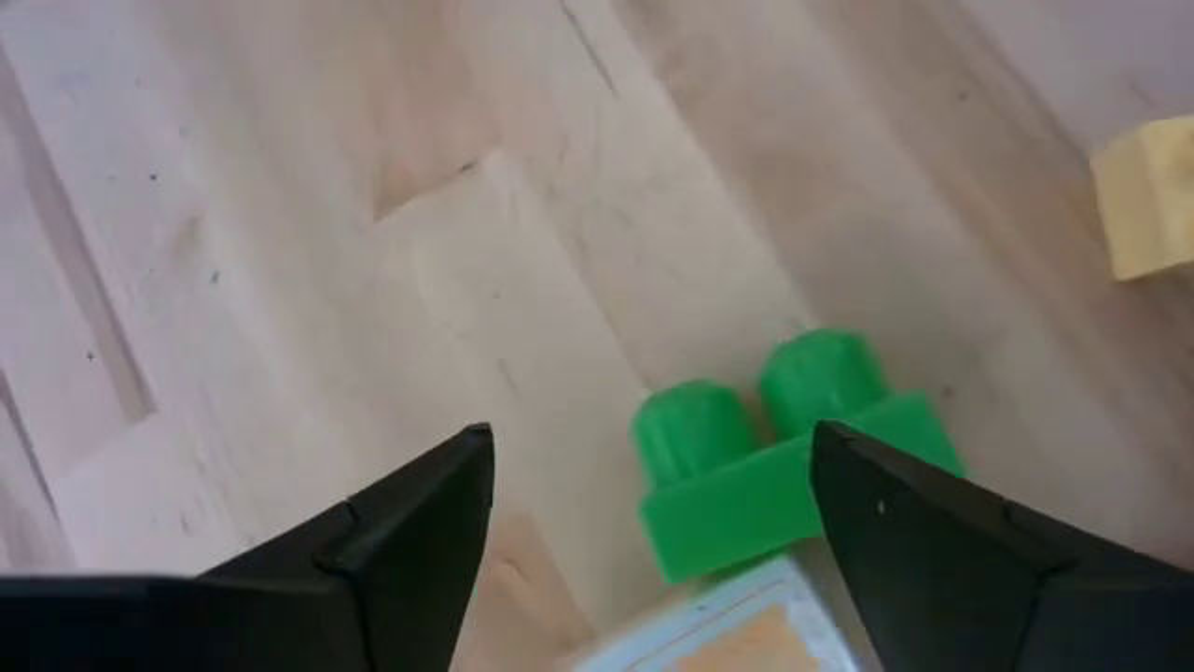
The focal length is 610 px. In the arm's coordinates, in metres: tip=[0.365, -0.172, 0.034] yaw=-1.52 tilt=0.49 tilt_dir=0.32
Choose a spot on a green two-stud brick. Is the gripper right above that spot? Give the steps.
Green two-stud brick: pixel (784, 458)
Going straight down, the gripper lands at: (664, 441)
Error right in the picture ≈ 0.024 m
Error up in the picture ≈ -0.003 m
Picture right, in the arm's axes = (cos(yaw), sin(yaw)) = (cos(-1.52), sin(-1.52)) = (0.051, -0.999)
Picture up, in the arm's axes = (-sin(yaw), cos(yaw)) = (0.999, 0.051)
Move = error right × picture right + error up × picture up = 0.024 × (0.051, -0.999) + (-0.003) × (0.999, 0.051) = (-0.002, -0.024) m
New position = tip + move = (0.365, -0.172) + (-0.002, -0.024) = (0.363, -0.196) m
Distance to move = √((-0.002)² + (-0.024)²) = 0.024 m
Lined up (within 0.02 m)? 0.024 ≥ 0.02, so no
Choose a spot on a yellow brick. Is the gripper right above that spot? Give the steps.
Yellow brick: pixel (1148, 168)
Going straight down, the gripper lands at: (664, 441)
Error right in the picture ≈ 0.106 m
Error up in the picture ≈ 0.059 m
Picture right, in the arm's axes = (cos(yaw), sin(yaw)) = (cos(-1.52), sin(-1.52)) = (0.051, -0.999)
Picture up, in the arm's axes = (-sin(yaw), cos(yaw)) = (0.999, 0.051)
Move = error right × picture right + error up × picture up = 0.106 × (0.051, -0.999) + 0.059 × (0.999, 0.051) = (0.064, -0.103) m
New position = tip + move = (0.365, -0.172) + (0.064, -0.103) = (0.429, -0.275) m
Distance to move = √(0.064² + (-0.103)²) = 0.121 m
Lined up (within 0.02 m)? 0.121 ≥ 0.02, so no
